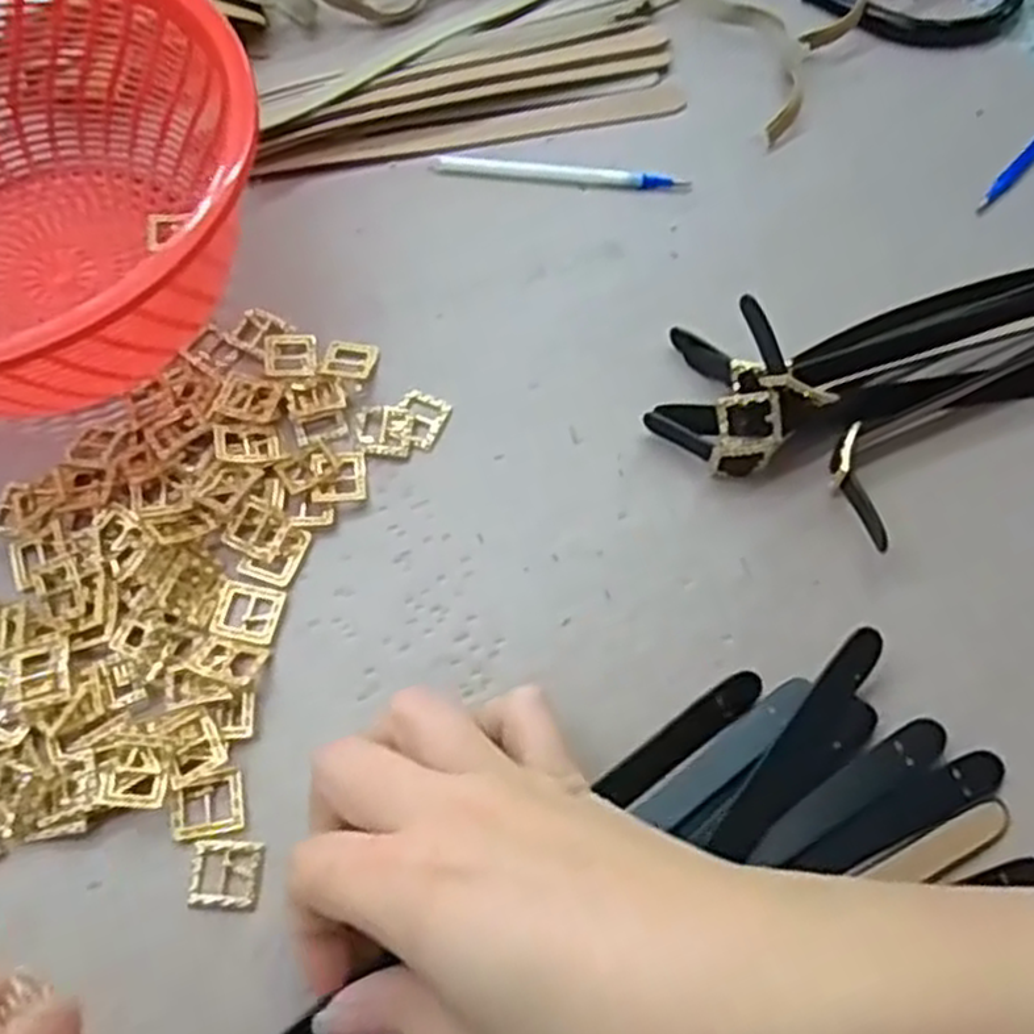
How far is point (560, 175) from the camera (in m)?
0.394
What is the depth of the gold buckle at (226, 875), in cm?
28.1
